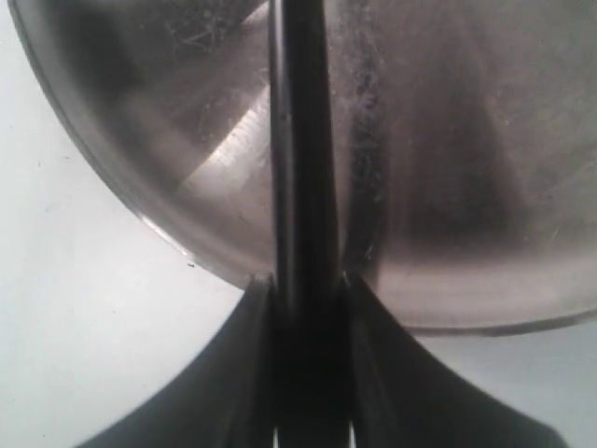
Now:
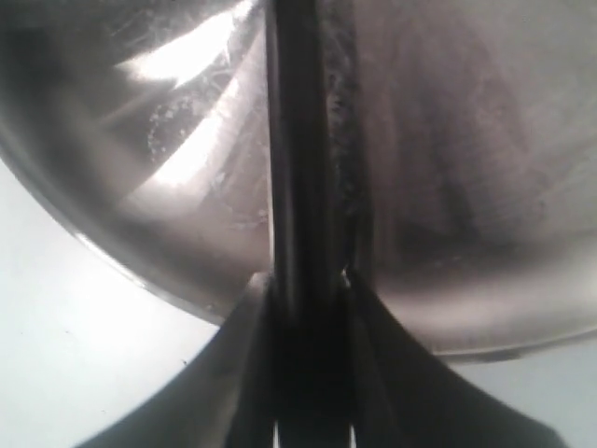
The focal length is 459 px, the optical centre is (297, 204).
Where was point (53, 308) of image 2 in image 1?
[100, 285]
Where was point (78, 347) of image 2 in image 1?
[122, 322]
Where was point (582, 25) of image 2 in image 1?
[590, 38]
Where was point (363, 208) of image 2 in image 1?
[389, 198]
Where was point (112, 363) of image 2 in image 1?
[152, 337]
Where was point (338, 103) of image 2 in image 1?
[372, 100]
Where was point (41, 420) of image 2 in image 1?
[83, 390]
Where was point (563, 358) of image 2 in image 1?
[569, 338]
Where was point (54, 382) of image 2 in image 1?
[97, 354]
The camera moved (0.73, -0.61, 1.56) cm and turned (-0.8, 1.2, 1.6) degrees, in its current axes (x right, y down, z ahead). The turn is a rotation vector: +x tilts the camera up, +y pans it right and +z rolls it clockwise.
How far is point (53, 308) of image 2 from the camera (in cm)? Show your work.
Same point in image 1: (100, 285)
Lens distortion: small
Corrected for the turn = (100, 285) rotated by (0.8, -1.2, -1.6) degrees = (91, 285)
Disparity in x = 91 - 53 = 38 px
Pixels from centre = 91 - 297 = -206 px
Depth = (focal length · move right - pixels from centre · move ahead) / disparity = (459 · 0.73 - (-206) · 1.56) / 38 = (335.07 - (-321.36)) / 38 = 656.43 / 38 = 17.3 cm
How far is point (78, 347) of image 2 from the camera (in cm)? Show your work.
Same point in image 1: (122, 322)
Lens distortion: small
Corrected for the turn = (122, 322) rotated by (0.8, -1.2, -1.6) degrees = (115, 321)
Disparity in x = 115 - 78 = 37 px
Pixels from centre = 115 - 297 = -182 px
Depth = (focal length · move right - pixels from centre · move ahead) / disparity = (459 · 0.73 - (-182) · 1.56) / 37 = (335.07 - (-283.92)) / 37 = 618.99 / 37 = 16.7 cm
